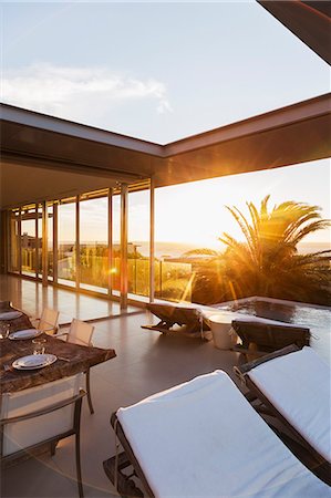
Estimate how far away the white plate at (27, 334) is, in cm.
327.3
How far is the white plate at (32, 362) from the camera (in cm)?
255.7
